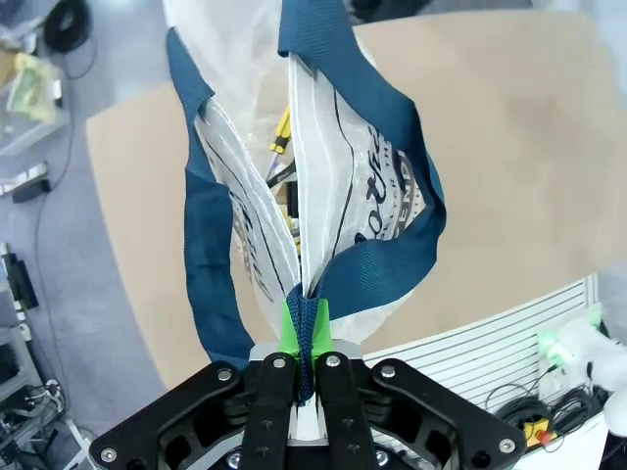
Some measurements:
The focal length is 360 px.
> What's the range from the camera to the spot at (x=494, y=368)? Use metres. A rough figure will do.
Approx. 0.82 m.
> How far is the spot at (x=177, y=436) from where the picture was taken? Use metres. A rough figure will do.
Approx. 0.08 m.
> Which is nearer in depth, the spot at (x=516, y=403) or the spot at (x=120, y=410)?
The spot at (x=516, y=403).
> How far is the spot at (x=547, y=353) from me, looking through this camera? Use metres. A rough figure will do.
Approx. 0.78 m.
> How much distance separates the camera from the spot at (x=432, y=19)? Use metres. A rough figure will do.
Approx. 0.56 m.
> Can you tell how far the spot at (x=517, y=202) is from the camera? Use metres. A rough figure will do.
Approx. 0.61 m.
